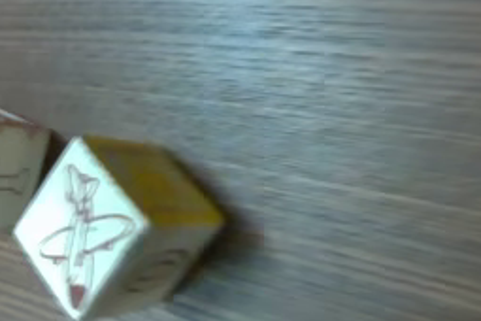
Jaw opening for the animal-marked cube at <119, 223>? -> 4.1 cm.
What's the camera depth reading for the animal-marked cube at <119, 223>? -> 12.8 cm.
